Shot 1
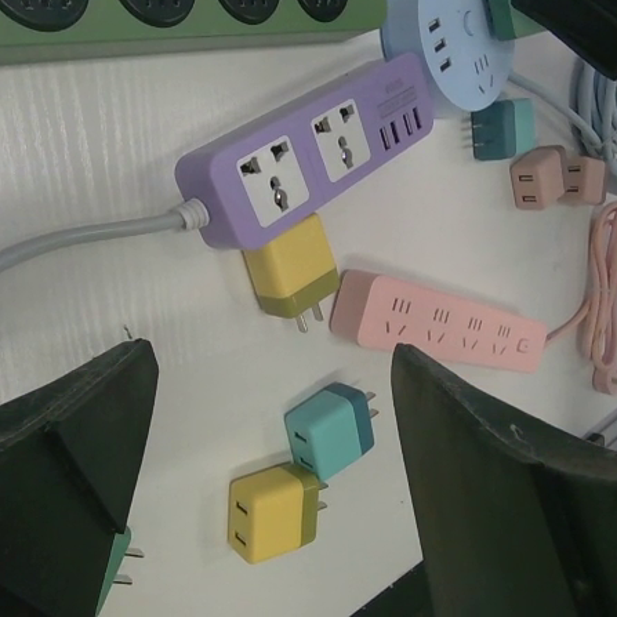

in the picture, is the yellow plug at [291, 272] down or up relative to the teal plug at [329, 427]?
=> Up.
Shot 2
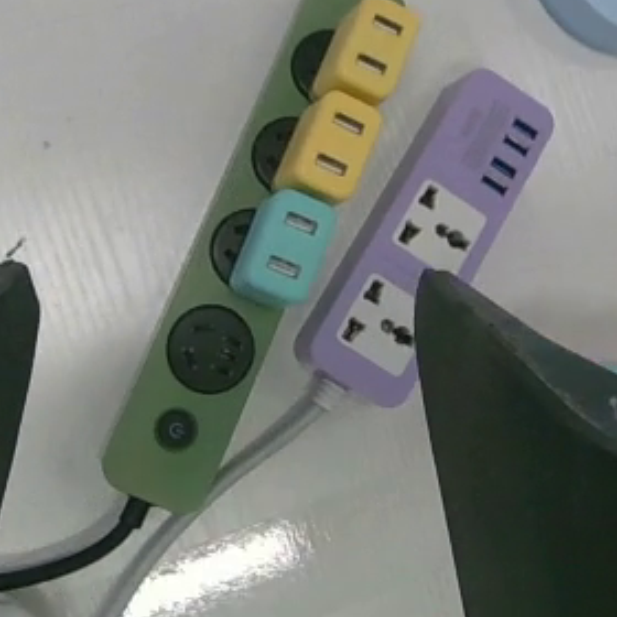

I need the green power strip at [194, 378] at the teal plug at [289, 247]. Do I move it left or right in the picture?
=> Right.
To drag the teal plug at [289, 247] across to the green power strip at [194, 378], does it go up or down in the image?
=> Down.
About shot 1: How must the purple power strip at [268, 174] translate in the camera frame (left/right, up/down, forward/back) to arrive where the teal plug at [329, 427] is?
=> 3.2 centimeters to the right, 13.1 centimeters down, 5.3 centimeters forward.
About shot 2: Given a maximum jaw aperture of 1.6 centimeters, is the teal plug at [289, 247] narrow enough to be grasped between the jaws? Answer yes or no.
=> No.
